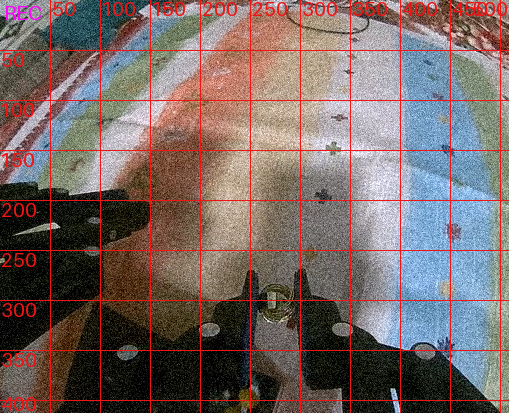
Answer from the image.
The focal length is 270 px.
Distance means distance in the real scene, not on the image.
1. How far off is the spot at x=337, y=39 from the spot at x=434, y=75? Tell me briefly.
About 18.5 cm.
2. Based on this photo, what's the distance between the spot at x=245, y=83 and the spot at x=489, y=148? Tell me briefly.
The distance is about 36.3 cm.
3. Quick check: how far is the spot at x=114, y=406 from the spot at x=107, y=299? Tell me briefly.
Somewhere around 20.5 cm.
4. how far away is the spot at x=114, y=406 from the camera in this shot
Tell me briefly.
It's roughly 4.6 cm from the lens.
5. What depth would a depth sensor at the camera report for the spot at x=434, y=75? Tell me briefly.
Roughly 34.3 cm.
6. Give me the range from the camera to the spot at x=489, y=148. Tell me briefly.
25.8 cm, roughly.
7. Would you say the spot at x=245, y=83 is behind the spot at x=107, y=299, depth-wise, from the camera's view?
yes
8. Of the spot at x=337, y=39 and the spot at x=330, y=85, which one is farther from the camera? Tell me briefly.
My answer is the spot at x=337, y=39.
